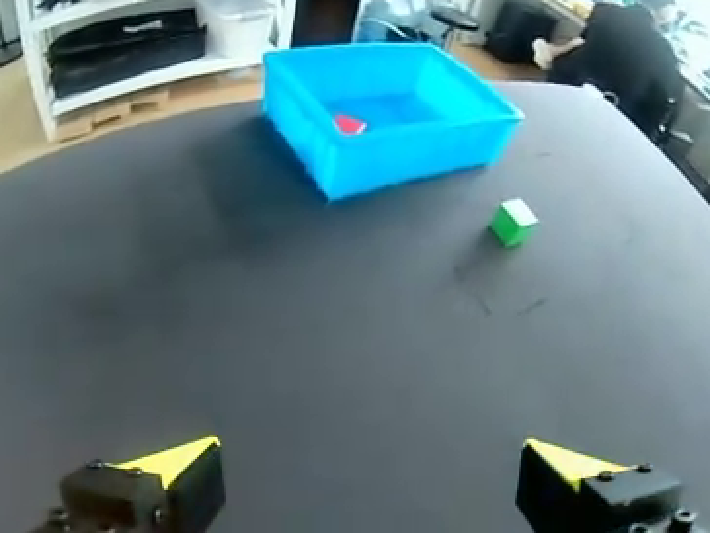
Can you tell if the spot at column 515, row 51 is more than 400 cm away from the camera? -> No
what is distance between the spot at column 106, row 455 and the spot at column 535, row 319
Give it in centimetres. -> In the real scene, the spot at column 106, row 455 and the spot at column 535, row 319 are separated by 33.4 cm, point to point.
Find the distance between the spot at column 197, row 114 and the camera. Give it in centimetres. -> The scene depth at the spot at column 197, row 114 is 40.5 cm.
More than 8.8 cm between the camera and the spot at column 106, row 455? -> Yes
Quick check: how far is the spot at column 689, row 315 from the spot at column 100, row 131? Give it in centimetres. -> The actual distance between the spot at column 689, row 315 and the spot at column 100, row 131 is close to 189.8 cm.
what is distance of the spot at column 535, row 319 to the camera
Give it in centimetres. -> Relative to the camera, the spot at column 535, row 319 sits at a depth of 31.9 cm.
Camera-to-spot at column 100, row 131 range? Give it in centimetres. -> In camera coordinates, the spot at column 100, row 131 has a depth of 140.9 cm.
